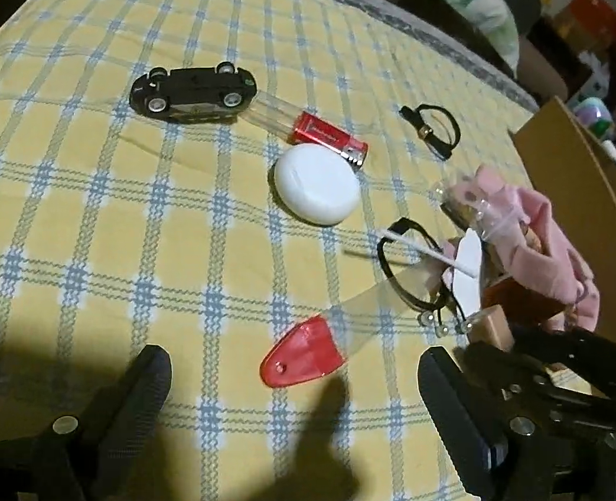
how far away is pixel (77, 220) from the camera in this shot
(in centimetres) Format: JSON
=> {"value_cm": 13.1}
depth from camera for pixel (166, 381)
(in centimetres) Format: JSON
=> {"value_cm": 9.8}
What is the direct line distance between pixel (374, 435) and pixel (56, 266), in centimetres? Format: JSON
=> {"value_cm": 15.4}
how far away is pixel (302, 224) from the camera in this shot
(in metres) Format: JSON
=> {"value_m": 0.184}
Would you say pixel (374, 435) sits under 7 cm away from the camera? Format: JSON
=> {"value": false}
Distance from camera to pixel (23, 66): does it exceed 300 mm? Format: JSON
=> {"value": false}
